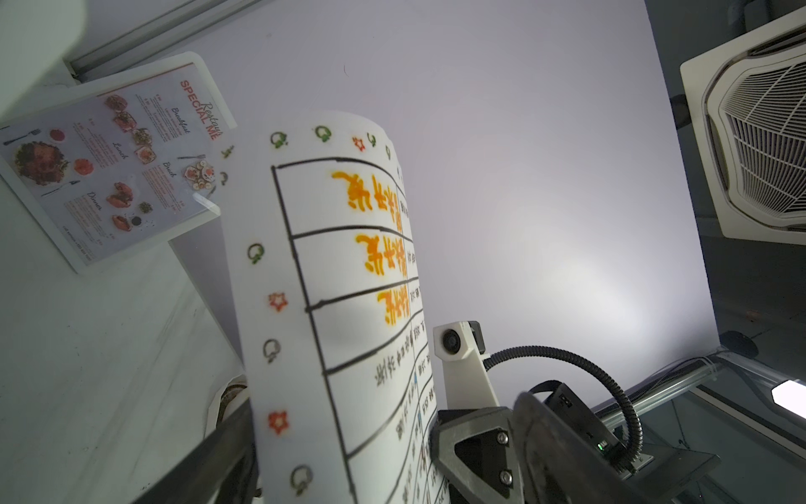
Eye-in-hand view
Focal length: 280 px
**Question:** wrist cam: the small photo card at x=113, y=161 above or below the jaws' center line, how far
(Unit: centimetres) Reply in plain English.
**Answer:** In the end effector frame, the vertical misalignment between the approach axis and the small photo card at x=113, y=161 is 2.8 cm up.

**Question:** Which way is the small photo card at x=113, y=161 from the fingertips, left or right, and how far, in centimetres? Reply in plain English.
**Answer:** The left-right offset of the small photo card at x=113, y=161 with respect to the end effector is 31.4 cm to the left.

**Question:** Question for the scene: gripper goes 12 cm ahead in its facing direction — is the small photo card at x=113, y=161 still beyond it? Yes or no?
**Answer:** Yes

